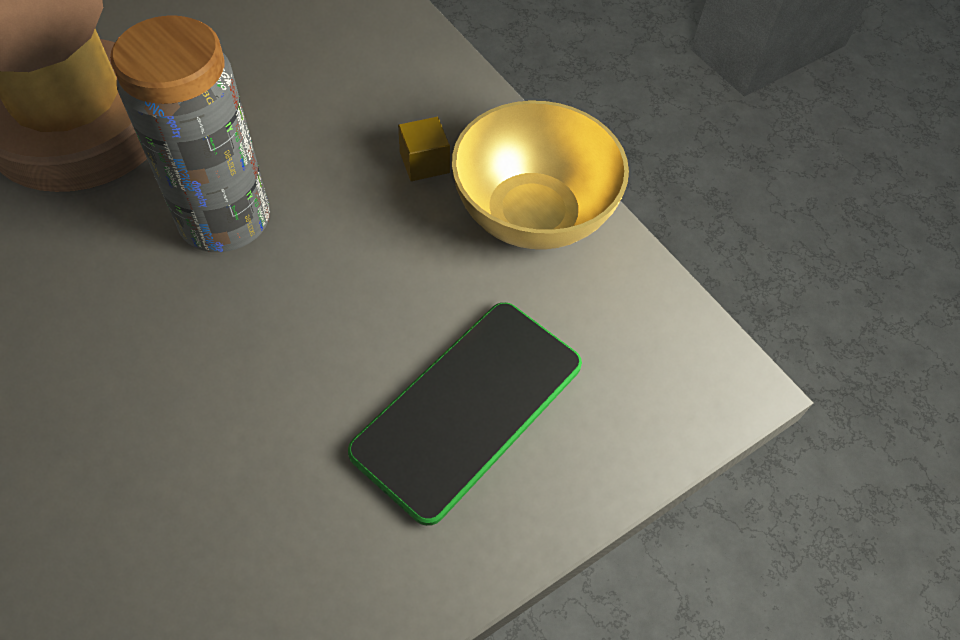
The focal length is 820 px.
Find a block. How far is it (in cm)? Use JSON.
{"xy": [424, 148], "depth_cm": 58.4}
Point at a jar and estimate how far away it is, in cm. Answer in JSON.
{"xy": [192, 130], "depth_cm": 46.5}
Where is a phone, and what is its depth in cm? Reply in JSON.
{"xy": [464, 412], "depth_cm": 50.0}
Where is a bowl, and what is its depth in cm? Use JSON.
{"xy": [539, 173], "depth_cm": 60.8}
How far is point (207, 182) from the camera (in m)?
0.502
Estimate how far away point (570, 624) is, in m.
1.222
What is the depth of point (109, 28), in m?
0.681
